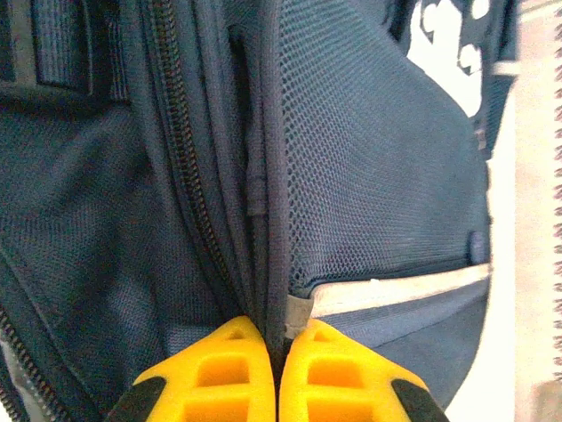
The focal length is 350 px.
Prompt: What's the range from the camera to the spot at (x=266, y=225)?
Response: Roughly 0.08 metres.

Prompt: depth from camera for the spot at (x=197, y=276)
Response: 0.10 metres, roughly.

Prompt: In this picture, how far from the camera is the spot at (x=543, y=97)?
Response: Its depth is about 0.55 metres.

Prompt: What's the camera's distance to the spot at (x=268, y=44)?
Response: 0.08 metres, roughly.

